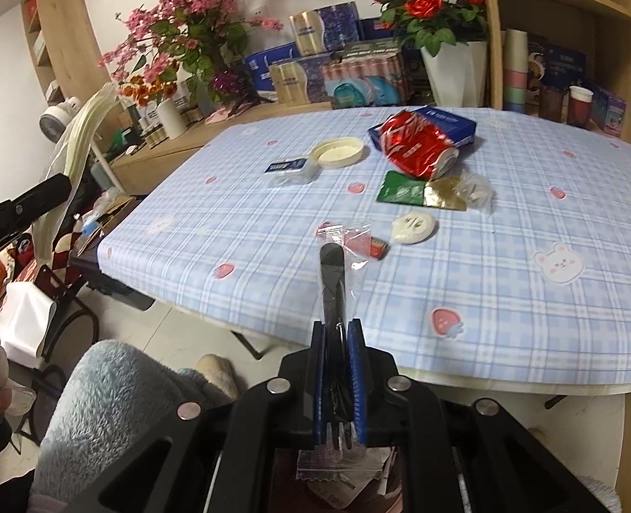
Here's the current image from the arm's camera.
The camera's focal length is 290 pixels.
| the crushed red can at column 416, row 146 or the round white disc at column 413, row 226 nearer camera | round white disc |
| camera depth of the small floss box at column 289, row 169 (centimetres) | 42.7 |
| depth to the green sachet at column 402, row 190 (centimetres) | 33.7 |
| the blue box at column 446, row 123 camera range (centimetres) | 39.7 |
